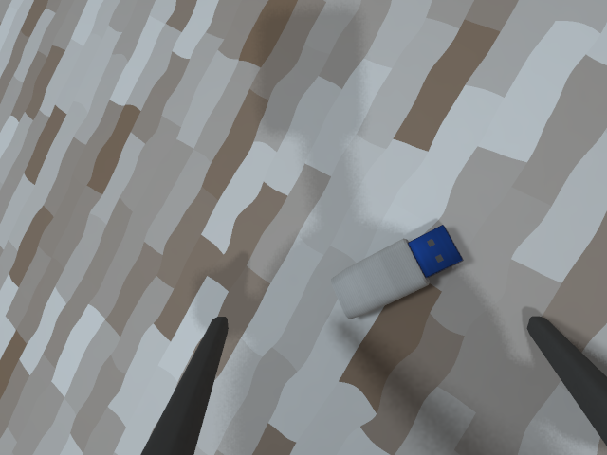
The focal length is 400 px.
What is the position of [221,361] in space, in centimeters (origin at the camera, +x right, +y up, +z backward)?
(-3.1, -5.2, -15.3)

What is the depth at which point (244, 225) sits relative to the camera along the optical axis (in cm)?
15.7

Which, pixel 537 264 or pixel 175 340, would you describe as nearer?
pixel 537 264

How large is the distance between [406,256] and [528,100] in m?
0.06

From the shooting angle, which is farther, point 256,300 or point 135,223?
point 135,223

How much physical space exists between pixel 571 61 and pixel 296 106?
9.0 centimetres

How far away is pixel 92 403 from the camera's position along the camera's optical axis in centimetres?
18.1

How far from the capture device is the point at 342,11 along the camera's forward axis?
5.86 inches

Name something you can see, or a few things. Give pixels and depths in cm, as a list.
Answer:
- plug (395, 272): 12.0 cm

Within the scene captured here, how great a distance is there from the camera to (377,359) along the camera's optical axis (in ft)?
0.41

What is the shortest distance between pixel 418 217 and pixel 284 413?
8.2cm

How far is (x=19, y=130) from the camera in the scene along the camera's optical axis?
23.6cm

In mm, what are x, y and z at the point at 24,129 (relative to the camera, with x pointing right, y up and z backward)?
(-160, 56, -234)

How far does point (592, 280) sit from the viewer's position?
0.339 ft

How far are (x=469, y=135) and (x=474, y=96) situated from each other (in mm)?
13

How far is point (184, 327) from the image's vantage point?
0.16m

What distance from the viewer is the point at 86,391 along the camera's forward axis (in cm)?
18.4
